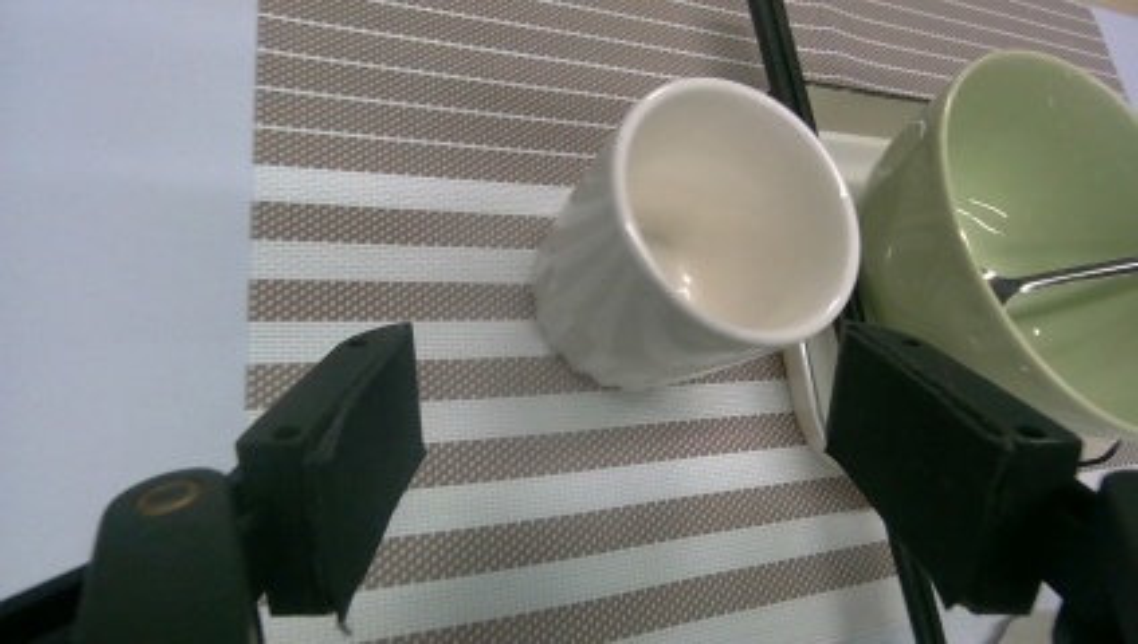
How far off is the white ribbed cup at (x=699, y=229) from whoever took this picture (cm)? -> The estimated depth of the white ribbed cup at (x=699, y=229) from the camera is 17.5cm.
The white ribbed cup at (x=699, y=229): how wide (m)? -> For the white ribbed cup at (x=699, y=229), the width is 0.058m.
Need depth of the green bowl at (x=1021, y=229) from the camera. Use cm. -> The depth of the green bowl at (x=1021, y=229) is 22.3cm.
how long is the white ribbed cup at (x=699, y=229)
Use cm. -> Along its longest axis, the white ribbed cup at (x=699, y=229) measures 8.2cm.
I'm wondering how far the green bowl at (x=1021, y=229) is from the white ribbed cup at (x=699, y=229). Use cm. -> The distance of the white ribbed cup at (x=699, y=229) from the green bowl at (x=1021, y=229) is about 14.4cm.
